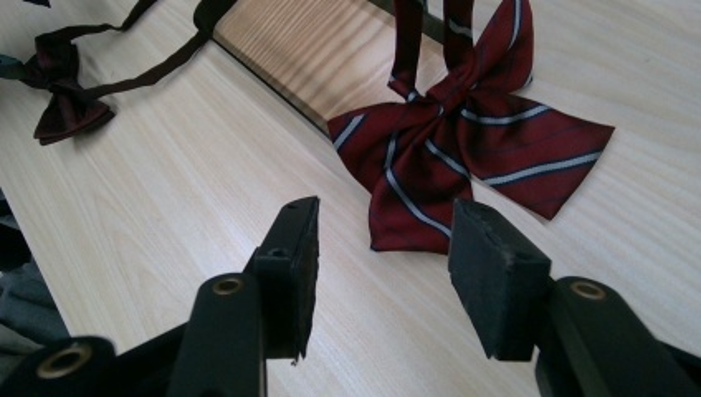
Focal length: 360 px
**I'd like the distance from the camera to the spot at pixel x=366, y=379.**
19.9 centimetres

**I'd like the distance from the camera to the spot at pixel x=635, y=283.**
17.9 centimetres

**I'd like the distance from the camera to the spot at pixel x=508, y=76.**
20.5 centimetres

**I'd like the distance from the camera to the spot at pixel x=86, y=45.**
34.6 centimetres

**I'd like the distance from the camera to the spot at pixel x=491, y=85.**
20.1 centimetres

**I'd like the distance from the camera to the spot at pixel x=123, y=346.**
24.4 centimetres

